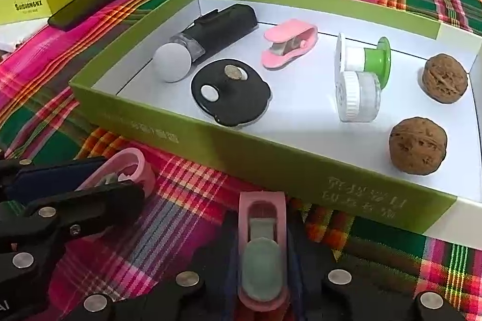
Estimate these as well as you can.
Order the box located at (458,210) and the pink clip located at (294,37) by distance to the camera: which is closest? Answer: The box
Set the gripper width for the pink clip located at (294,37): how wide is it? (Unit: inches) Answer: 1 inch
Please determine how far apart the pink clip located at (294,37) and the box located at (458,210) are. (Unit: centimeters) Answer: 15 centimeters
